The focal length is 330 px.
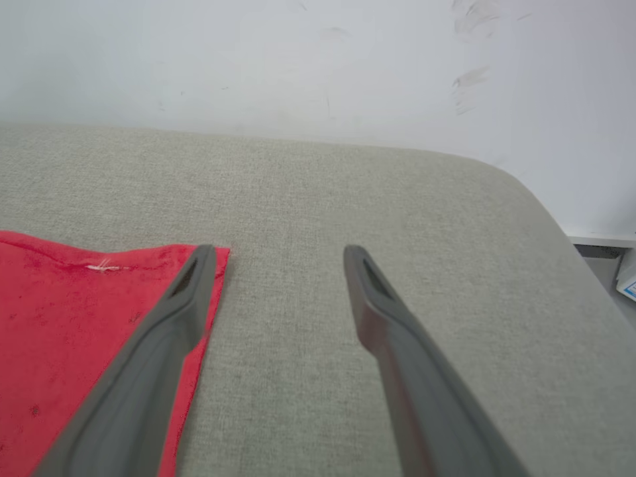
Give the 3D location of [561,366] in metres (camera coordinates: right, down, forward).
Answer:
(0.148, 0.078, 0.212)

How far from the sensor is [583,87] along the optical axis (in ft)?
1.666

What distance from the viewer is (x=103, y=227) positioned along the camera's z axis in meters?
0.219

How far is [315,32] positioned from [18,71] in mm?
471

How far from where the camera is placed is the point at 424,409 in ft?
0.214

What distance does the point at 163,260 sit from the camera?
20.3 centimetres

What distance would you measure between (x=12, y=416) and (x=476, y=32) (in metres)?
0.598

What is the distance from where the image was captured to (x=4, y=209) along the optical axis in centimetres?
21.7

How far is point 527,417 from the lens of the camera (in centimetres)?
18.6

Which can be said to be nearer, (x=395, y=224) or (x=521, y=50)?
(x=395, y=224)

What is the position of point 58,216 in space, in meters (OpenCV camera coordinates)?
(-0.196, -0.016, 0.219)

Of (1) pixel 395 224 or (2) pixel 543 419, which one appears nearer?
(2) pixel 543 419

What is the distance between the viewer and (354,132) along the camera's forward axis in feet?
1.786

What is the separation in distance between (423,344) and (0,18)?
0.667 m

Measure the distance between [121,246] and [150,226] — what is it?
0.082ft

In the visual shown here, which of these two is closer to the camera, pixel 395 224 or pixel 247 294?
pixel 247 294

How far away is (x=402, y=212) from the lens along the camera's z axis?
0.927 ft

